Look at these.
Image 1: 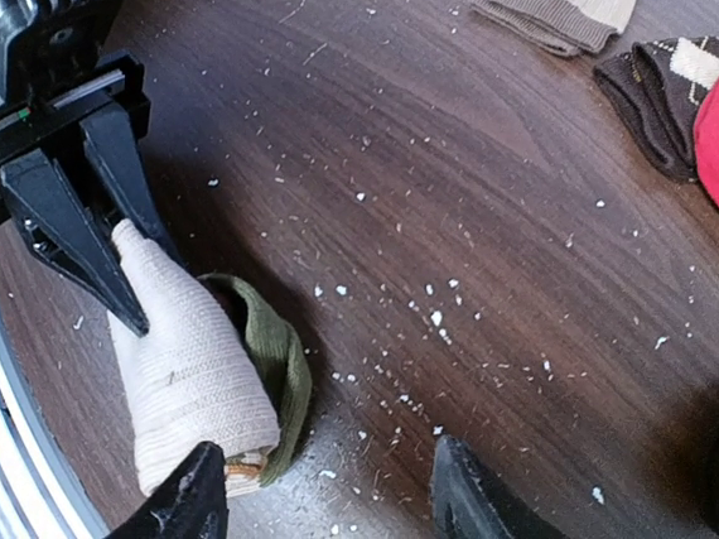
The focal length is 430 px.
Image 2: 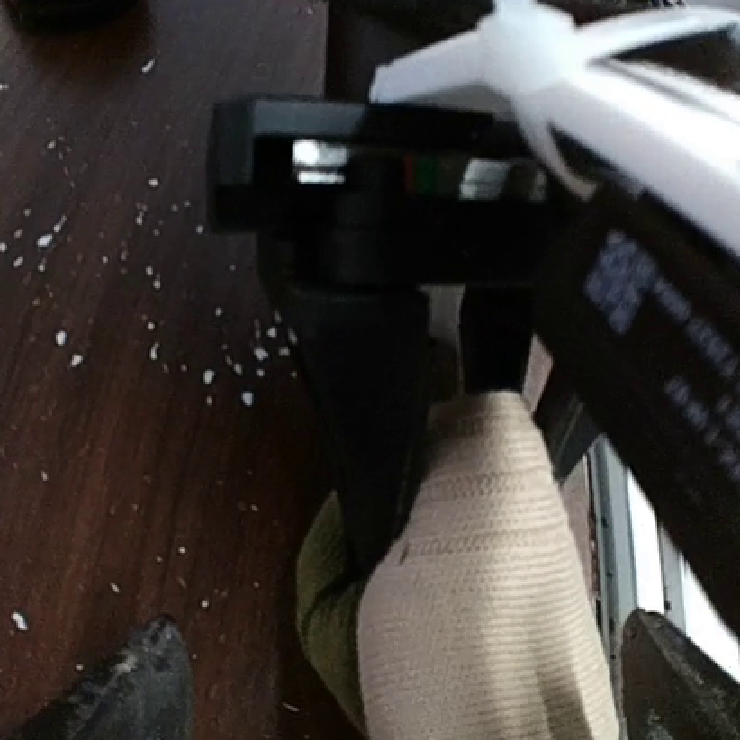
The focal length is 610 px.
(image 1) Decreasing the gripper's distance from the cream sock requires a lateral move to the left.
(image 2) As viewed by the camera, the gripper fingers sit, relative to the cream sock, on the left.
